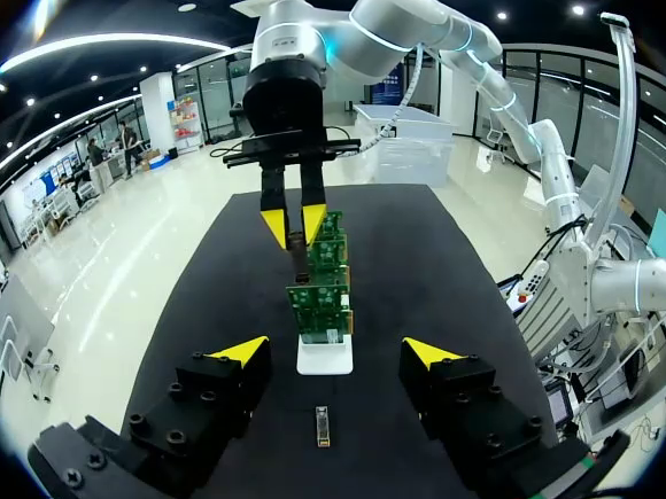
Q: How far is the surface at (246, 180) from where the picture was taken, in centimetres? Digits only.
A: 299.0
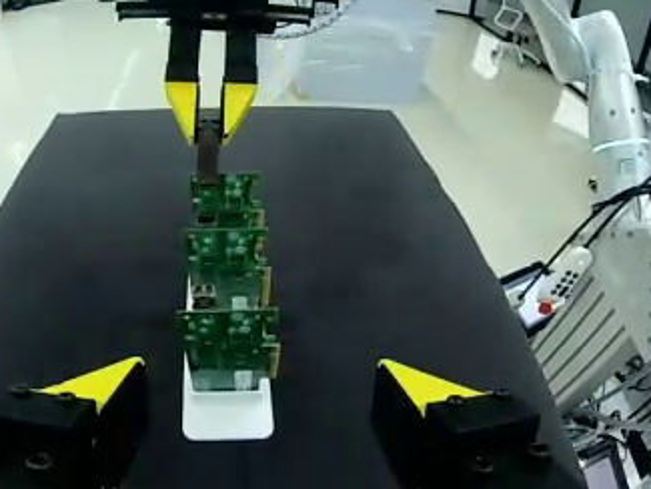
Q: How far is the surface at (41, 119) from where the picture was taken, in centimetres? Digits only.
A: 209.5
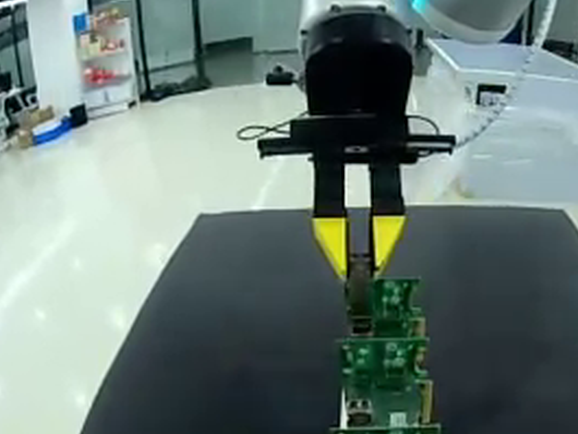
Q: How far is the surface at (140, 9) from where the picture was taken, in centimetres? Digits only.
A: 556.5
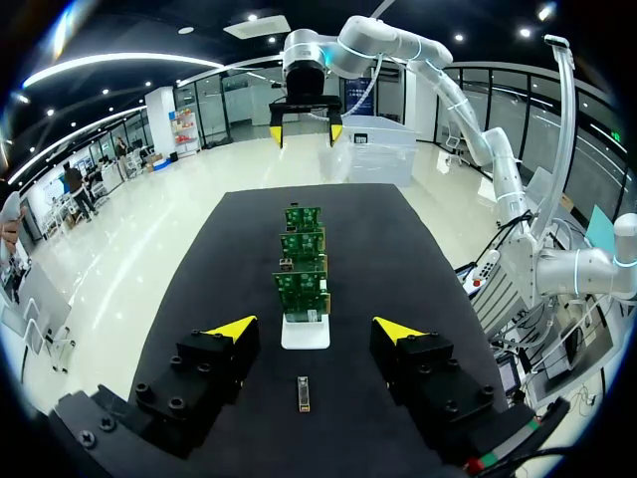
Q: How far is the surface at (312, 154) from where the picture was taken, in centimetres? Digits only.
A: 365.0
